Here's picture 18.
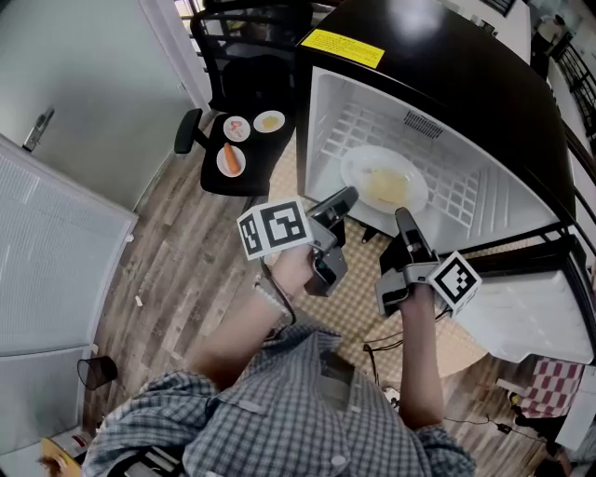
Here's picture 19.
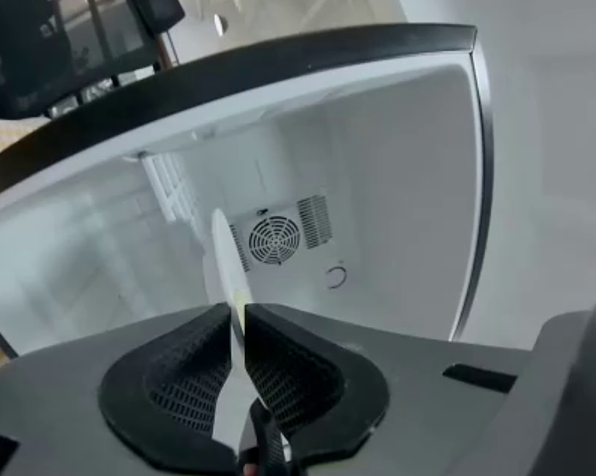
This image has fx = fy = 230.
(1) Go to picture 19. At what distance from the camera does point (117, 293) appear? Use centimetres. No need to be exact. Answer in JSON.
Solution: {"result_cm": 27}
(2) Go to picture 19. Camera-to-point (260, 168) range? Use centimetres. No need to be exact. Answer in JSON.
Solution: {"result_cm": 31}
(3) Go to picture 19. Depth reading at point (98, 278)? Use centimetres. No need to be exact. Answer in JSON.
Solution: {"result_cm": 23}
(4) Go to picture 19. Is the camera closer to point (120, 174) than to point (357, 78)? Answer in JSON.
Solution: {"result": false}
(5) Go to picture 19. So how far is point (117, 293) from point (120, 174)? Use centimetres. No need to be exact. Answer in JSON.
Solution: {"result_cm": 18}
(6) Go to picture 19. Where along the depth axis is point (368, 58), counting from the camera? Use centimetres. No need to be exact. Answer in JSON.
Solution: {"result_cm": 10}
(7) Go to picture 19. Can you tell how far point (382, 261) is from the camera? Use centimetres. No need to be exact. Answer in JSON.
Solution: {"result_cm": 36}
